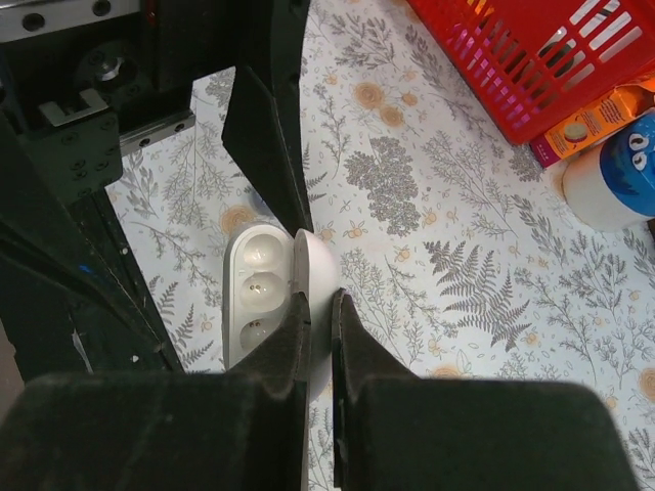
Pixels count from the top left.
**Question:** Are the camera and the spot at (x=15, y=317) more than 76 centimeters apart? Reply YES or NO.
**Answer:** NO

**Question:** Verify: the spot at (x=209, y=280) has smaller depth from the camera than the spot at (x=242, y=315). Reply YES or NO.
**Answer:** NO

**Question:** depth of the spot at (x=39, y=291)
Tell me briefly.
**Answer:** 40 centimeters or so.

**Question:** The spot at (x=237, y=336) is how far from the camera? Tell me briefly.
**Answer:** About 15 centimeters.

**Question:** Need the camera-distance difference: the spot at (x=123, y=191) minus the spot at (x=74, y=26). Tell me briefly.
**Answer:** Estimated 31 centimeters.

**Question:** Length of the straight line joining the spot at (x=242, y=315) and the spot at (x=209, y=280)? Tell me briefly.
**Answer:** 29 centimeters or so.

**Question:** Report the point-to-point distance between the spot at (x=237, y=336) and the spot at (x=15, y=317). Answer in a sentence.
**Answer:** It comes to 37 centimeters.

